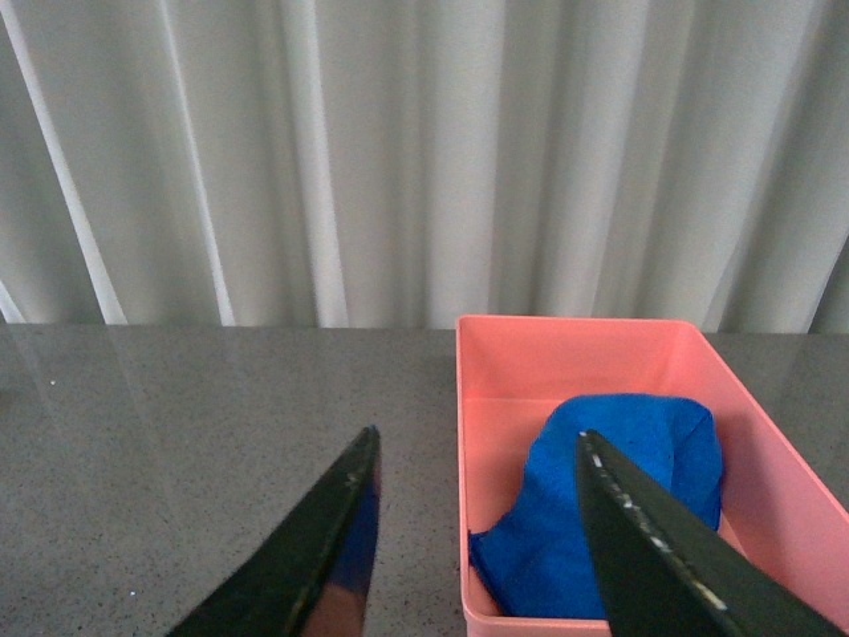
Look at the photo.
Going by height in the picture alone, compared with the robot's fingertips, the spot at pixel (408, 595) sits lower.
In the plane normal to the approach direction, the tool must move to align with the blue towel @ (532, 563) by 6.9 centimeters to the right and 27.0 centimeters down.
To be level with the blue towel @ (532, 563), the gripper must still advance 16.7 centimeters.
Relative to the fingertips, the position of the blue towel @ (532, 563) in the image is lower.
